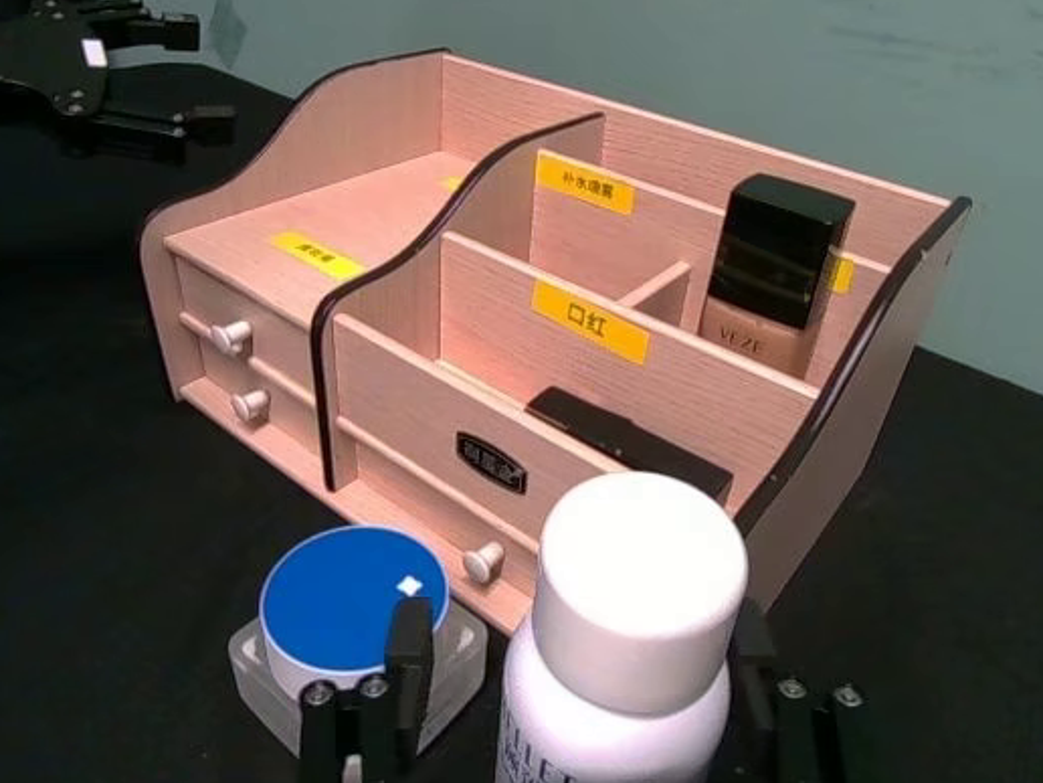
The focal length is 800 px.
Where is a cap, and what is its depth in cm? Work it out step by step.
Pixel: (641, 573)
Opposite edges: (606, 708), (664, 476)
Size in the image = √((664 - 606)² + (708 - 476)²) = 239 px
True size ≈ 4.1 cm
Depth = focal length · true size / size in the image = 800 · 4.1 / 239 = 13.7 cm
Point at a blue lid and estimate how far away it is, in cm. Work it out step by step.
Pixel: (332, 591)
Opposite edges: (281, 647), (423, 546)
Size in the image = √((423 - 281)² + (647 - 546)²) = 174 px
True size ≈ 5.0 cm
Depth = focal length · true size / size in the image = 800 · 5.0 / 174 = 23.0 cm
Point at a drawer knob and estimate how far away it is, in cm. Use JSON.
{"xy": [486, 561], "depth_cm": 28.2}
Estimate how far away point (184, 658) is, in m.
0.269
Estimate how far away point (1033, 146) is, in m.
0.415
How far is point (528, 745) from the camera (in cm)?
14.3
